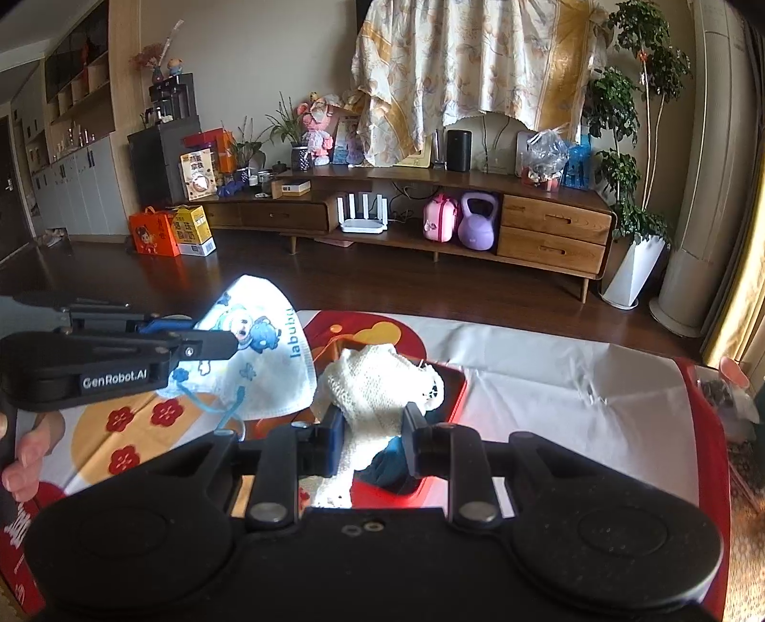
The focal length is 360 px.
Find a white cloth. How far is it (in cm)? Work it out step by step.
Position in the image: (373, 383)
Endpoints: (317, 388), (385, 447)
Apparent span = sqrt((385 - 317)^2 + (447 - 388)^2) = 90 px
True span: about 3.6 cm
Distance from the camera = focal length * true span / apparent span = 360 * 3.6 / 90 = 14.4 cm
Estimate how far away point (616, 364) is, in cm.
46.4
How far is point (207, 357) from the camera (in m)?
0.18
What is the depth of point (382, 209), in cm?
179.5
